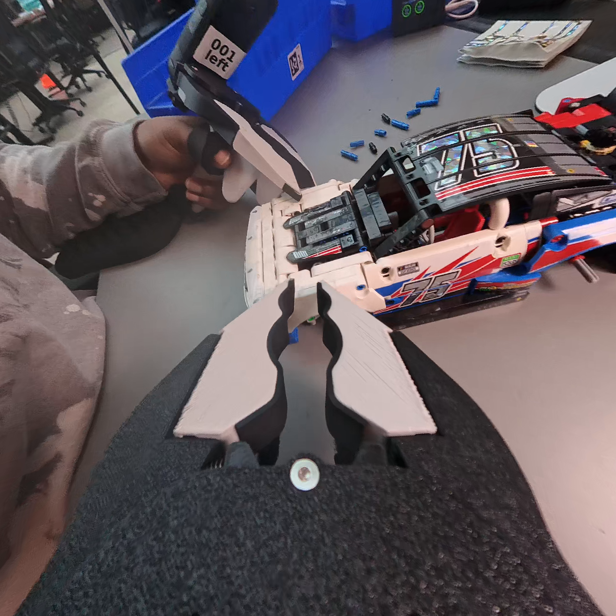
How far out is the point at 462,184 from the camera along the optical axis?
0.130 meters

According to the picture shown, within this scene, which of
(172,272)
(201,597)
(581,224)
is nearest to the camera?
(201,597)

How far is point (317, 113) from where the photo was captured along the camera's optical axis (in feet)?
1.187

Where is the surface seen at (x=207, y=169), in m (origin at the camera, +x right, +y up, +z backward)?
(-0.088, 0.120, -0.224)

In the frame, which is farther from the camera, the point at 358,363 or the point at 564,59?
the point at 564,59

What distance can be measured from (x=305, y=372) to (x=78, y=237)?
338 millimetres

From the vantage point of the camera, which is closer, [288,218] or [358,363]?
[358,363]

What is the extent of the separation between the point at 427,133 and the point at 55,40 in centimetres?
568.4

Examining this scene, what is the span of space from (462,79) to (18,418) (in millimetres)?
526

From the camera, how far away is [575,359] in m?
0.145

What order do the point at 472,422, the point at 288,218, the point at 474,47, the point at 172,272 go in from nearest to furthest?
the point at 472,422, the point at 288,218, the point at 172,272, the point at 474,47

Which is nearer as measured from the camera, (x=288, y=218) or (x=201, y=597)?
(x=201, y=597)

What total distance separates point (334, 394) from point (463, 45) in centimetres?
51.1

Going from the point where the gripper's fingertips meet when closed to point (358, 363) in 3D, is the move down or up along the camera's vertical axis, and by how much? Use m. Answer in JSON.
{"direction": "down", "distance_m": 0.032}

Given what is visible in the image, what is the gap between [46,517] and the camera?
0.559 feet

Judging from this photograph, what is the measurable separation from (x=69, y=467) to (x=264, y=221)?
0.756ft

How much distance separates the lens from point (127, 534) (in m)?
0.044

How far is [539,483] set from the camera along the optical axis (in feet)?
0.407

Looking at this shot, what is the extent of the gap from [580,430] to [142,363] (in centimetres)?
29.5

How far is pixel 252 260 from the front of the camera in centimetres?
18.2

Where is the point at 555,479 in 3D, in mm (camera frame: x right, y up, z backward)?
(118, -82, -123)

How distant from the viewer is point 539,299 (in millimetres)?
165

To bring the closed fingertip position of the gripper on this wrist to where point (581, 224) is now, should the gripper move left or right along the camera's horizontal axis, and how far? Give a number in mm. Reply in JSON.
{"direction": "right", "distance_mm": 139}

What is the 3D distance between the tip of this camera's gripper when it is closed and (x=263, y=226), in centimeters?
7.4

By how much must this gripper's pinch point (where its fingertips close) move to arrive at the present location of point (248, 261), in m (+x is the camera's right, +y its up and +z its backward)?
(-0.043, 0.019, -0.033)

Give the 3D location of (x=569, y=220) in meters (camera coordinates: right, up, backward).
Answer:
(0.135, 0.045, -0.134)

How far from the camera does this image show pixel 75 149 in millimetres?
262
